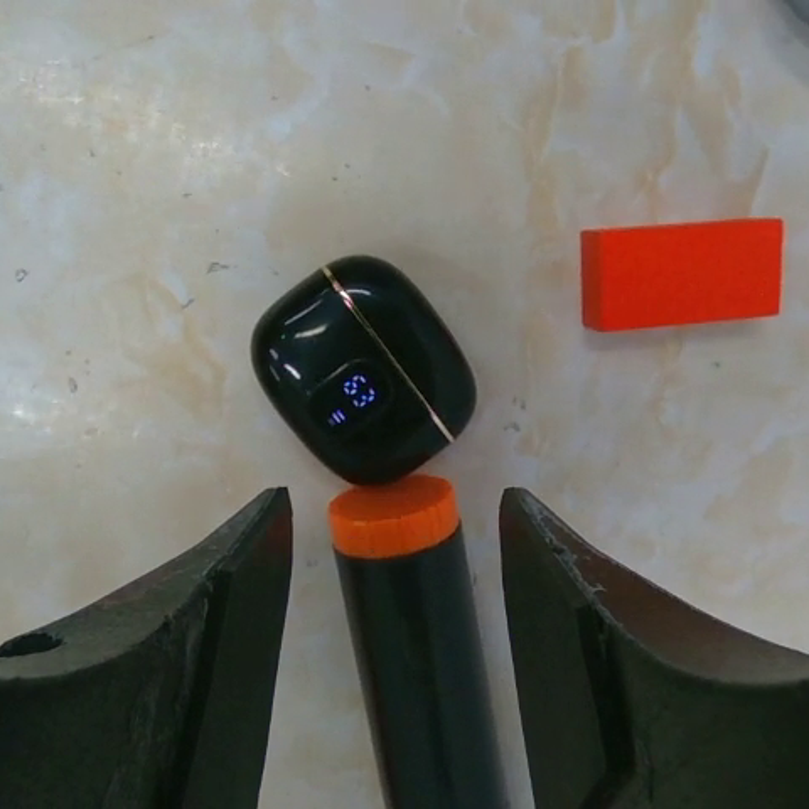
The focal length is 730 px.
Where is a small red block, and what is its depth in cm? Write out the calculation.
Location: (680, 273)
Endpoints: (583, 282), (783, 267)
Size in pixels = √((783 − 583)² + (282 − 267)²) = 201 px
True size ≈ 5.2 cm
Depth = focal length × true size ÷ size in pixels = 730 × 5.2 ÷ 201 = 18.9 cm
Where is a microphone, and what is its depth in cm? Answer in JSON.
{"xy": [420, 675], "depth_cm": 18.2}
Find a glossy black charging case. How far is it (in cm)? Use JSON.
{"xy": [361, 393], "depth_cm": 16.9}
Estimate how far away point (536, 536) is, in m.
0.115
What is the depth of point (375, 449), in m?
0.174
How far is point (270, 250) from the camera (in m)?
0.181
